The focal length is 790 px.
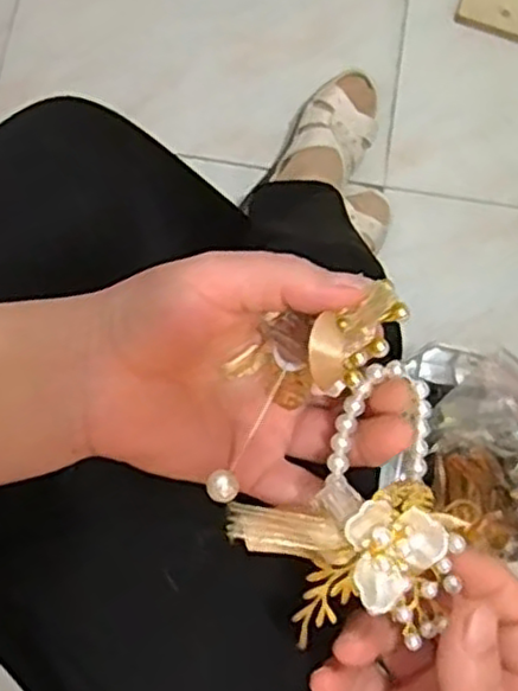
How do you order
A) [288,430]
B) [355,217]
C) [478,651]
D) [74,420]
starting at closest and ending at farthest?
1. [478,651]
2. [74,420]
3. [288,430]
4. [355,217]

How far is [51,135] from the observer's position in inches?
19.38

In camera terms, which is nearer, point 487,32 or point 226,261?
point 226,261

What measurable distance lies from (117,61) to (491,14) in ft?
1.634

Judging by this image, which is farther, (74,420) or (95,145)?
(95,145)

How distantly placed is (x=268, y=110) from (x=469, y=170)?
264 millimetres

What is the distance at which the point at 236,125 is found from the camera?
3.199ft

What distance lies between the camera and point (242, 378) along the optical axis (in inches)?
12.54

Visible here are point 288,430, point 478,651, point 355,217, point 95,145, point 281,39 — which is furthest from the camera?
point 281,39

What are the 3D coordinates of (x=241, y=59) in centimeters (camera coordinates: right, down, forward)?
(-2.3, -36.9, 100.5)

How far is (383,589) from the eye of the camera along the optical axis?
27.3 cm

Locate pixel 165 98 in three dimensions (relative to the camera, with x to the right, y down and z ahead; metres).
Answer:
(-0.120, -0.317, 1.005)

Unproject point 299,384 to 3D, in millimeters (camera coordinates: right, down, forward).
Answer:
(15, 14, 295)

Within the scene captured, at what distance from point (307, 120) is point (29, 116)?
462mm

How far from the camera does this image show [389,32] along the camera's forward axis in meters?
1.019

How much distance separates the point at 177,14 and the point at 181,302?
0.861m

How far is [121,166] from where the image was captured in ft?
1.665

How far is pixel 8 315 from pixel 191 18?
2.782 ft

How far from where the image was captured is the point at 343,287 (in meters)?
0.281

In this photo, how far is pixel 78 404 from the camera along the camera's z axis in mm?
285

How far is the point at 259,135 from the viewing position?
0.974m

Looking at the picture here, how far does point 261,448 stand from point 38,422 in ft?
0.277

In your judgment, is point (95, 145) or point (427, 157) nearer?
point (95, 145)
